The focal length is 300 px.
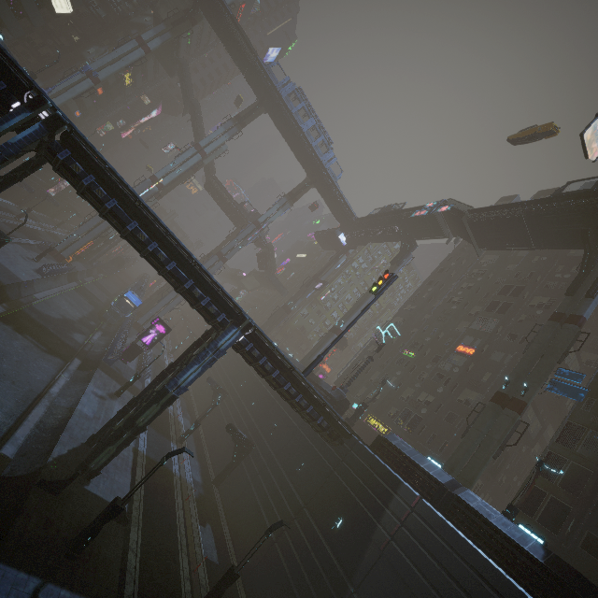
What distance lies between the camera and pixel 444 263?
165 feet

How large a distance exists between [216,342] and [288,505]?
1394cm

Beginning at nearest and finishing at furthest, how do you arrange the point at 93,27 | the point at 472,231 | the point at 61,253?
the point at 472,231, the point at 61,253, the point at 93,27

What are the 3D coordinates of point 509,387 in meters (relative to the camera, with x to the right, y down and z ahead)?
(16.34, 6.85, 23.19)

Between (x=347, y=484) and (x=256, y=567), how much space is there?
26.7 feet

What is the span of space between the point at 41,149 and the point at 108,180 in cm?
349

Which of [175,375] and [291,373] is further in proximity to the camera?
[291,373]

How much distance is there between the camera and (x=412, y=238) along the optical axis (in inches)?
1871

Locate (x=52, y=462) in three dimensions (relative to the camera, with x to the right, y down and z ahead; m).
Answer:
(-12.41, 8.27, 15.07)

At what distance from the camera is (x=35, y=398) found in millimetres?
19531

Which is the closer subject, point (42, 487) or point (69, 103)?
point (42, 487)

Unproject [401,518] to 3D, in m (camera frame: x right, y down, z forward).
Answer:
(5.82, 12.47, 17.02)

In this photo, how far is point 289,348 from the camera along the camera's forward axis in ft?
254

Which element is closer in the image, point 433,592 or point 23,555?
point 23,555

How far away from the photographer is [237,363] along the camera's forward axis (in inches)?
1811

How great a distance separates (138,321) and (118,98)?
5220 cm

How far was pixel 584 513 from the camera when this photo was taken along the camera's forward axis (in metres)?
20.8

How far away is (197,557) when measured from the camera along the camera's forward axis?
1827cm

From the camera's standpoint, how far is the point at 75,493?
14703 mm

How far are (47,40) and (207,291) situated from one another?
209 ft

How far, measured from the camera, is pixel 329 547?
18.5 metres

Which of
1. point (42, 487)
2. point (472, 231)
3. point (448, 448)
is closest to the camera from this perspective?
point (42, 487)

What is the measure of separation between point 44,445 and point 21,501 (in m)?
4.39
